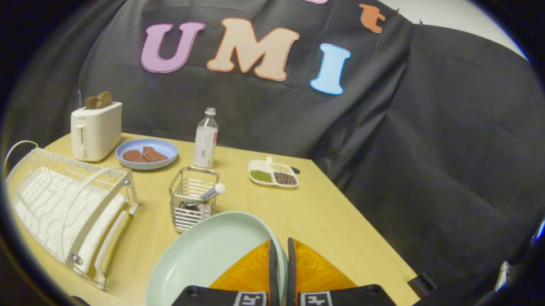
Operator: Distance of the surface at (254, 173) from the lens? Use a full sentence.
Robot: The camera sees the surface at (254, 173) at a depth of 59.8 cm.
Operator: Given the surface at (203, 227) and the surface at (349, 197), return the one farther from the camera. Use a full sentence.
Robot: Between the surface at (203, 227) and the surface at (349, 197), the object deeper in the scene is the surface at (349, 197).
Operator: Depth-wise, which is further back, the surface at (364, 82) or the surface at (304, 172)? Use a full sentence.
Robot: For the surface at (364, 82) versus the surface at (304, 172), the deeper object is the surface at (364, 82).
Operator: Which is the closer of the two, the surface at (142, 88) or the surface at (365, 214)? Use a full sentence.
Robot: Comparing the surface at (142, 88) with the surface at (365, 214), the nearer to the camera is the surface at (142, 88).
